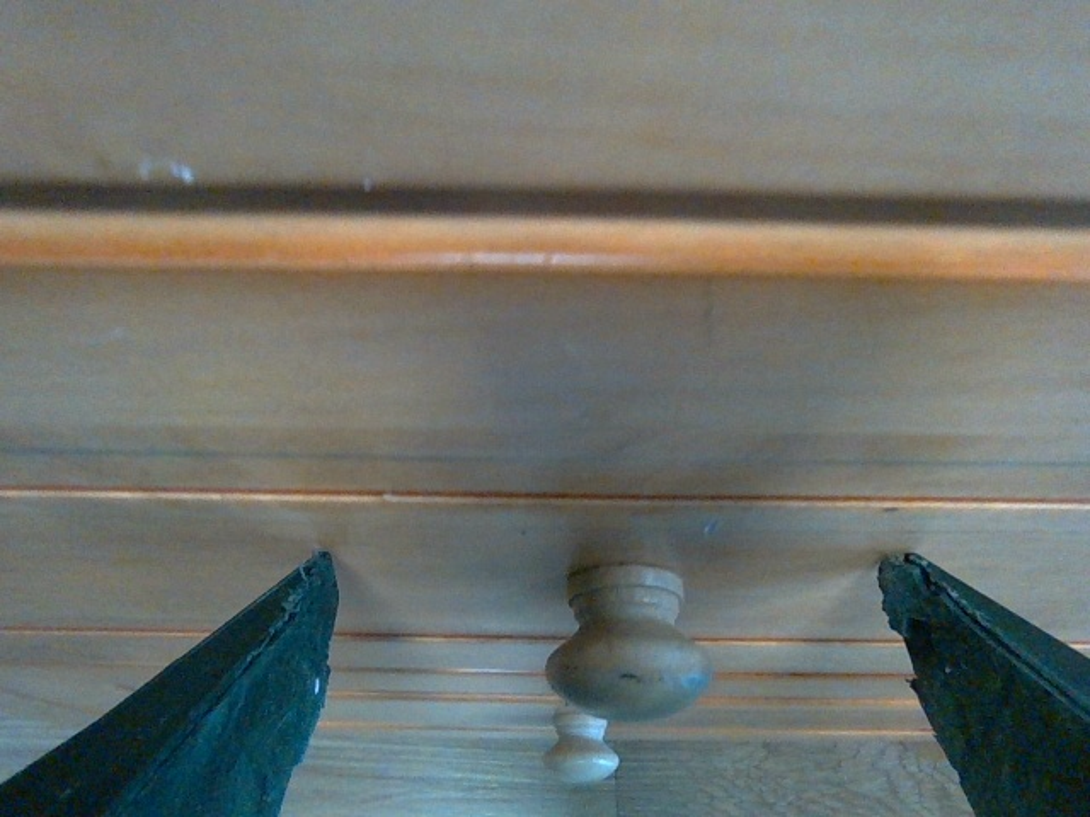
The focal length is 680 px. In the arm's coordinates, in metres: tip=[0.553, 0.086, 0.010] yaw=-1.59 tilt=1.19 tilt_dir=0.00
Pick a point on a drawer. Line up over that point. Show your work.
Drawer: at (426, 390)
Where the gripper would land: (599, 568)
Error right in the picture ≈ -0.018 m
Error up in the picture ≈ -0.004 m
Picture right, in the arm's axes = (cos(yaw), sin(yaw)) = (cos(-1.59), sin(-1.59)) = (-0.019, -1.000)
Picture up, in the arm's axes = (-sin(yaw), cos(yaw)) = (1.000, -0.019)
Move = error right × picture right + error up × picture up = -0.018 × (-0.019, -1.000) + (-0.004) × (1.000, -0.019) = (-0.004, 0.018) m
Target = tip + move = (0.553, 0.086) + (-0.004, 0.018) = (0.549, 0.104) m
Distance to move = √((-0.004)² + 0.018²) = 0.018 m
Lined up already (within 0.02 m)? 0.018 < 0.02, so yes
